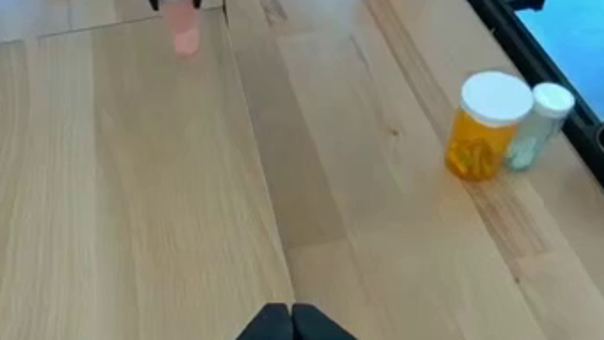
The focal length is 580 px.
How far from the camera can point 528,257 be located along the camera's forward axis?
0.395 metres

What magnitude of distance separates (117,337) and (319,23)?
0.364 m

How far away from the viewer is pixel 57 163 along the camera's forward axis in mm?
380

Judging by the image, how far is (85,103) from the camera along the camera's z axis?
1.372 feet

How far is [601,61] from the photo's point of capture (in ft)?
6.185

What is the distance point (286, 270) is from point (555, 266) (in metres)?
0.185

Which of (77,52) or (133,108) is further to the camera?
(77,52)

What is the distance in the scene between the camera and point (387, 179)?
0.436m

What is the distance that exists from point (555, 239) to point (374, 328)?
14.3 cm

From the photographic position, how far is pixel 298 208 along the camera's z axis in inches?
16.40

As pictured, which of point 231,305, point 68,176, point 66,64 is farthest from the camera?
point 66,64

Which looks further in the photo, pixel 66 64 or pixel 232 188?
pixel 66 64

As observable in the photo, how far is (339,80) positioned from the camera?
50.7 centimetres

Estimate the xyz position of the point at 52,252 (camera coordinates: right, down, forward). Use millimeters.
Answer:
(-153, 50, 334)

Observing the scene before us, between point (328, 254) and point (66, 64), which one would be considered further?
point (66, 64)

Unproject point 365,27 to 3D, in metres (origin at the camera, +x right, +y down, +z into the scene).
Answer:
(0.056, -0.130, 0.555)

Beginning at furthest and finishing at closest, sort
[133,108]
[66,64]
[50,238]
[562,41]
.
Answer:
[562,41]
[66,64]
[133,108]
[50,238]

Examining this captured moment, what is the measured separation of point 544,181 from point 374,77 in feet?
0.528

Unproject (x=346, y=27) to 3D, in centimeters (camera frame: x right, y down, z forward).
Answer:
(3.8, -13.0, 55.5)

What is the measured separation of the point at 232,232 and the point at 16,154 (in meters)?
0.169

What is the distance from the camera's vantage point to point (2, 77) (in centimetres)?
43.7

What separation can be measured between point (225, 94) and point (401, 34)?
7.94 inches

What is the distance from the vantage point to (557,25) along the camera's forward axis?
6.593 ft
